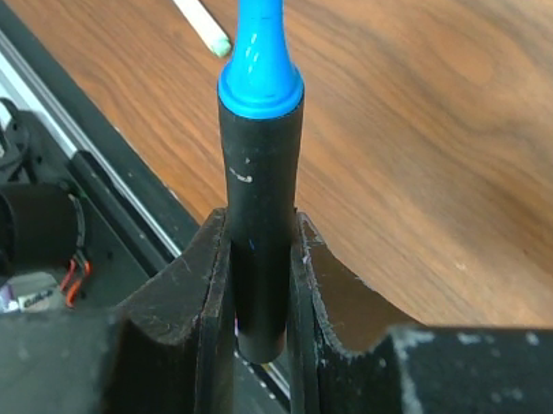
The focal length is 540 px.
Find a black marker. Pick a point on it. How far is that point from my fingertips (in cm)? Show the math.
Where the fingertips would meet: pixel (262, 222), depth: about 14.9 cm
Black marker: pixel (260, 216), depth: about 11.0 cm
Ahead = object depth - fingertip depth = 11.0 - 14.9 = -3.9 cm
Right of the fingertips: about 0.0 cm
Down from the fingertips: about -0.6 cm
Straight-line distance = sqrt(ahead^2 + right^2 + down^2) = sqrt((-3.9)^2 + 0.0^2 + (-0.6)^2) = 3.9 cm
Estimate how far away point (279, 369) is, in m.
0.314
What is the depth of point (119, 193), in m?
0.383
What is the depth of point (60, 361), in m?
0.033
